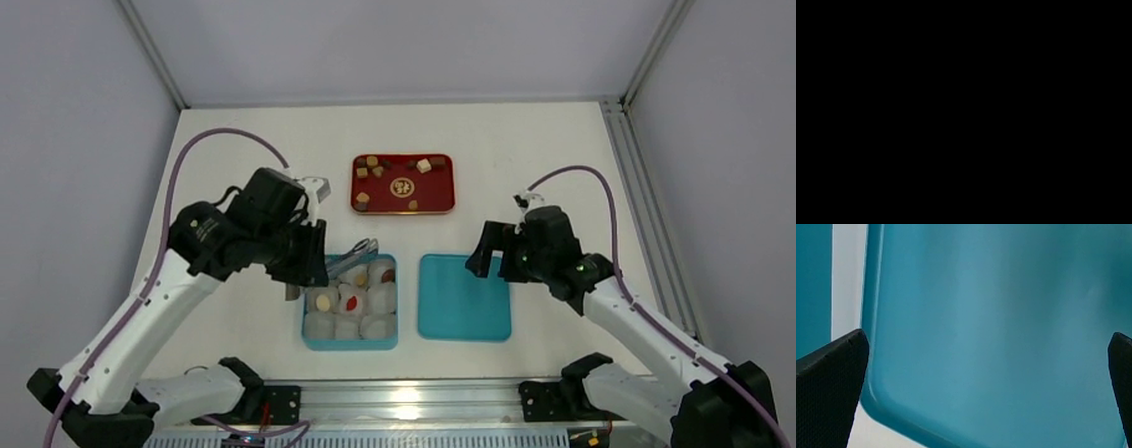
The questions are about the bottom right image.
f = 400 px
Is the teal lid @ column 1013, row 326 less than 8.2 inches away from the gripper tips or not? Answer yes or no. Yes
